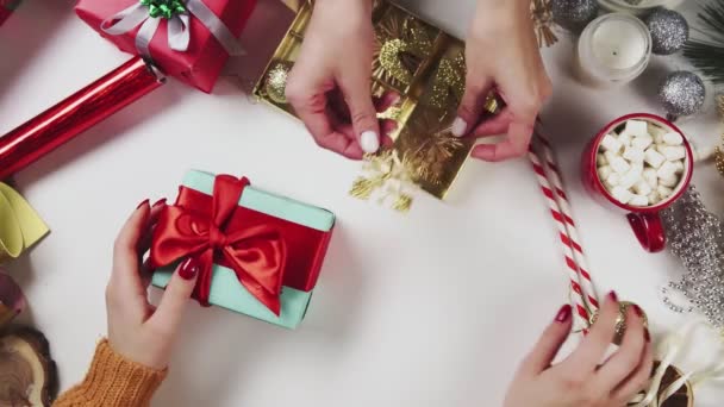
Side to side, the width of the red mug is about 88mm.
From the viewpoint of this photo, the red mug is 923mm away.
